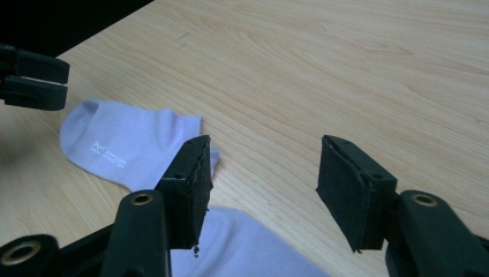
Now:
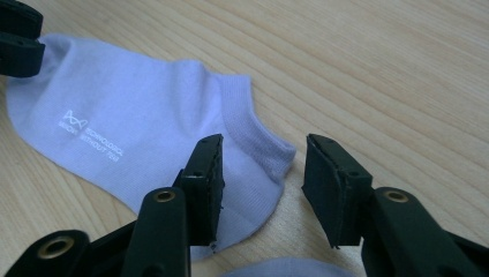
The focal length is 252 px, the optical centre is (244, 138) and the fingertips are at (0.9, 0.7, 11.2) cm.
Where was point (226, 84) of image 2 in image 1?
[187, 122]
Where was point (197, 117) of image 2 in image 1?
[169, 140]
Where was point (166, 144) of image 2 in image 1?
[152, 156]
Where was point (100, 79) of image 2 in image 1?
[115, 122]
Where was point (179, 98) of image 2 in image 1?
[159, 130]
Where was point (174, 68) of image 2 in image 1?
[157, 114]
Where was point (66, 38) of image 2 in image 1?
[95, 101]
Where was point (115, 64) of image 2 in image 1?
[124, 113]
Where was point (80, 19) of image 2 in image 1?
[103, 89]
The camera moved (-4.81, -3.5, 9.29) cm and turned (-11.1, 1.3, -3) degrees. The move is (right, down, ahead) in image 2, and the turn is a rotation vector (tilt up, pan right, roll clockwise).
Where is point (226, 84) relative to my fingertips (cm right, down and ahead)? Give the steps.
Same point in image 1: (187, 122)
Lens distortion: small
Without the rotation = (187, 122) rotated by (11.1, -1.3, 3) degrees = (181, 68)
Parallax in x = 181 - 226 = -45 px
Pixels from centre = 181 - 244 = -63 px
Depth = (focal length * move right - pixels from centre * move ahead) / parallax = (252 * (-4.81) - (-63) * 9.29) / (-45) = (-1212.12 - (-585.27)) / (-45) = -626.85 / (-45) = 13.9 cm
Right of the camera = (x - centre x) * depth / focal length = (226 - 244) * 13.9 / 252 = -1.0 cm
Down from the camera = (y - centre y) * depth / focal length = (84 - 138) * 13.9 / 252 = -3.0 cm
From the fingertips = (right, down, depth) - fingertips = (-1.0, -3.0, 13.9) - (0.9, 0.7, 11.2) = (-1.9, -3.7, 2.7) cm
If I closed now, would that point be between the fingertips? no
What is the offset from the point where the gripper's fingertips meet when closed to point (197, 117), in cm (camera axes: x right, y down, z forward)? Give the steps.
Same point in image 1: (169, 140)
Lens distortion: small
Without the rotation = (169, 140) rotated by (11.1, -1.3, 3) degrees = (163, 86)
Parallax in x = 163 - 197 = -34 px
Pixels from centre = 163 - 244 = -81 px
Depth = (focal length * move right - pixels from centre * move ahead) / parallax = (252 * (-4.81) - (-81) * 9.29) / (-34) = (-1212.12 - (-752.49)) / (-34) = -459.63 / (-34) = 13.5 cm
Right of the camera = (x - centre x) * depth / focal length = (197 - 244) * 13.5 / 252 = -2.5 cm
Down from the camera = (y - centre y) * depth / focal length = (117 - 138) * 13.5 / 252 = -1.1 cm
From the fingertips = (right, down, depth) - fingertips = (-2.5, -1.1, 13.5) - (0.9, 0.7, 11.2) = (-3.4, -1.8, 2.3) cm
If I closed now, would that point be between the fingertips? no
